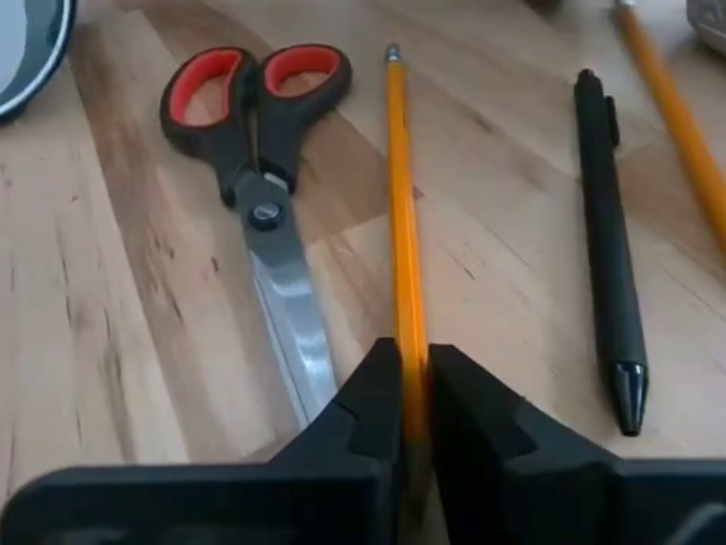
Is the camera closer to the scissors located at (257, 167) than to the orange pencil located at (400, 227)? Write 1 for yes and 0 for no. 0
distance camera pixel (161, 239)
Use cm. 14.9 cm
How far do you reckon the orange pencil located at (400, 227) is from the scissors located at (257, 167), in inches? 2.2 in
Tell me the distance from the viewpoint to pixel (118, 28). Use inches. 10.0 in
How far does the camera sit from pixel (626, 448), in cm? 10.1 cm
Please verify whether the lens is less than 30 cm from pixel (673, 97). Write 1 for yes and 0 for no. 1
